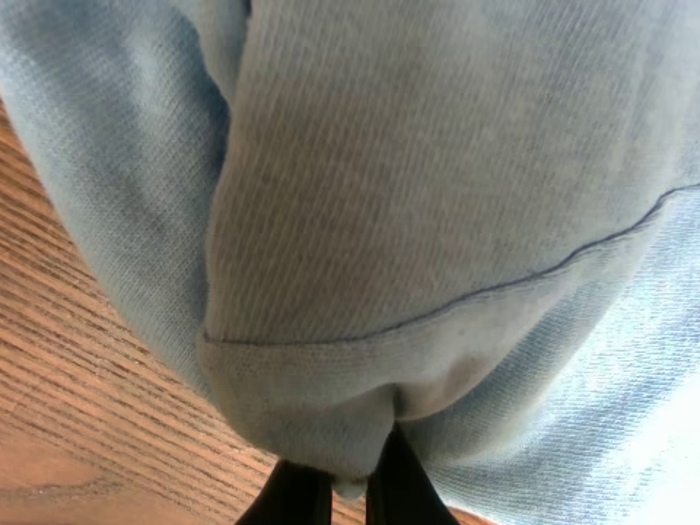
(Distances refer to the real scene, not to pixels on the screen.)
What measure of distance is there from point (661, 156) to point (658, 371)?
0.162ft

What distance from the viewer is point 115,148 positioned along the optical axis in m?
0.08

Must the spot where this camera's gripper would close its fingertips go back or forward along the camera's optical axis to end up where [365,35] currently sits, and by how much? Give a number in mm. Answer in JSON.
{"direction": "back", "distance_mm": 24}

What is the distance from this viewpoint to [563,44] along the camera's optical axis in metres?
0.08

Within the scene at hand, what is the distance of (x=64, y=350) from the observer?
0.315 feet

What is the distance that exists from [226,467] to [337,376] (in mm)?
42

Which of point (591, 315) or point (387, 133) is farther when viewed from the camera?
point (591, 315)

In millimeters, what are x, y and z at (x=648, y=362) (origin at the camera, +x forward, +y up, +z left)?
(106, -23, -68)

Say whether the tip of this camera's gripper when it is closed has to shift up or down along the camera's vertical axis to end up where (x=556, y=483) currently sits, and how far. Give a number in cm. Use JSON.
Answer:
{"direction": "down", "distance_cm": 2.0}

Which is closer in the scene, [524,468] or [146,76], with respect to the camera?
[146,76]

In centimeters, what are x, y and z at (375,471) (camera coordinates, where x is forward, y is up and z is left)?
(6.8, -3.0, -0.4)

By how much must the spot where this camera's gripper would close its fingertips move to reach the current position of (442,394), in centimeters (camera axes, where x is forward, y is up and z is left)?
(0.5, 0.6, -2.0)

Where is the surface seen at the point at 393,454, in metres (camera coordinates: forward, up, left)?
(0.072, -0.029, -0.007)

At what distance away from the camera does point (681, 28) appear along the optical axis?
3.20 inches

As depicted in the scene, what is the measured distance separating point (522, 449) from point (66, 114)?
0.12 meters

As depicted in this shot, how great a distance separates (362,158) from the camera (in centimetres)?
8.0

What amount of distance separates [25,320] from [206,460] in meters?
0.05

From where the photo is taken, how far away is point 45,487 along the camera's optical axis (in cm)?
11.1

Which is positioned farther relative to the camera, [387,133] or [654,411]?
[654,411]

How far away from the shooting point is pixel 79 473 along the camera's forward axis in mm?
109

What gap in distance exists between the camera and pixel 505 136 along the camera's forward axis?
8.3cm

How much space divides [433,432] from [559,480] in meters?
0.04

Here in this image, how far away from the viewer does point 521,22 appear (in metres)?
0.08

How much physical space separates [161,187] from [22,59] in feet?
0.09

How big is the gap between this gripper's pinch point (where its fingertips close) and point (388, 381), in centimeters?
1.4
